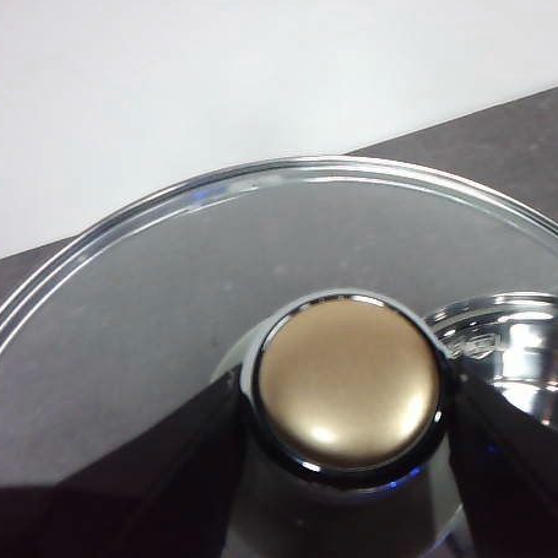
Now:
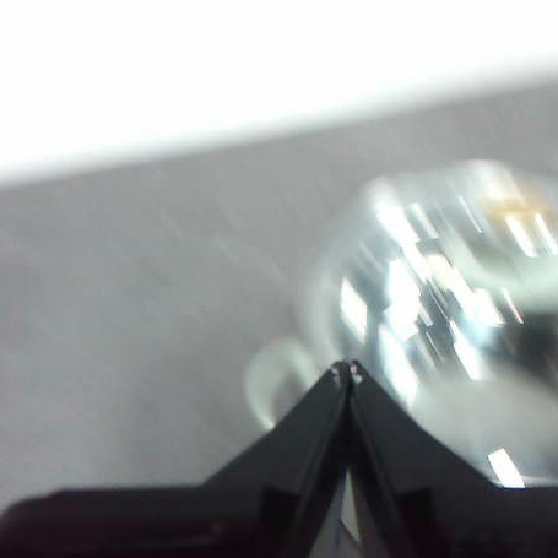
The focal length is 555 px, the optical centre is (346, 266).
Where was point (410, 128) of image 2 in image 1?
hidden
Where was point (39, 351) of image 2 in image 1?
hidden
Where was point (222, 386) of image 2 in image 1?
hidden
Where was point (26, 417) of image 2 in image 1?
hidden
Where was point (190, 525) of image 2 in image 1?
on the gripper
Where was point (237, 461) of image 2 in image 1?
on the gripper
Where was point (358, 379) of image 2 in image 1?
on the gripper
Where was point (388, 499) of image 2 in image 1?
on the gripper
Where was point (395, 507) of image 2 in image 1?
on the gripper
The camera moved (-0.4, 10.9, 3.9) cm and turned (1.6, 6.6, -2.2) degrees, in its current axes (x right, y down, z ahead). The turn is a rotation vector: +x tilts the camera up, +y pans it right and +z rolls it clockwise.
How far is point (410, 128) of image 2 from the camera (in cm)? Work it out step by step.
Same point in image 1: hidden, so can't triangulate
Depth by eye ≈ 73.1 cm
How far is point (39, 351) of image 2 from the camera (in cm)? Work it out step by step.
Same point in image 1: hidden, so can't triangulate
Depth by eye ≈ 46.8 cm
